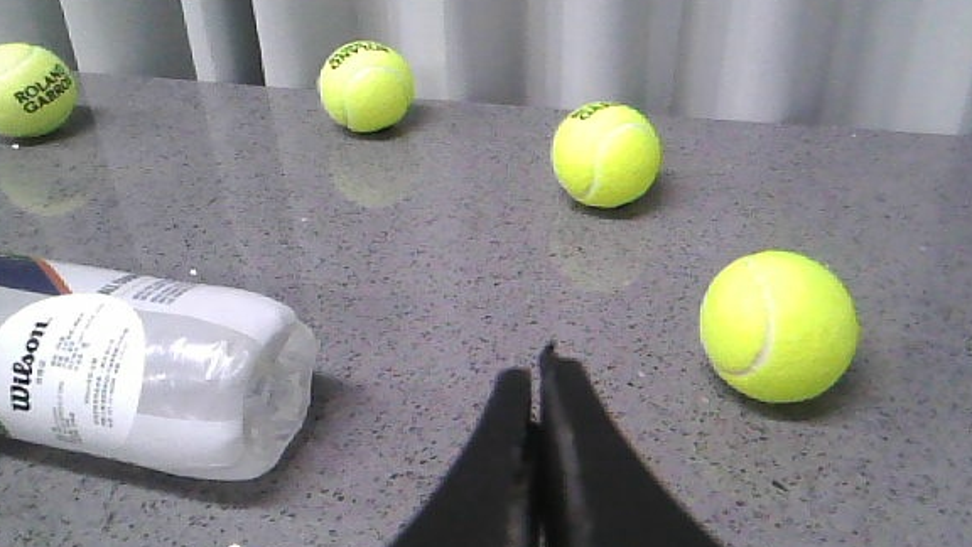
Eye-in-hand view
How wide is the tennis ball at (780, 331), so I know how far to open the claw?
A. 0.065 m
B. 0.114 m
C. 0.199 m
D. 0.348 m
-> A
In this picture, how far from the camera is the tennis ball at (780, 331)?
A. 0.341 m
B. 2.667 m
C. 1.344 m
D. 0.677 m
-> A
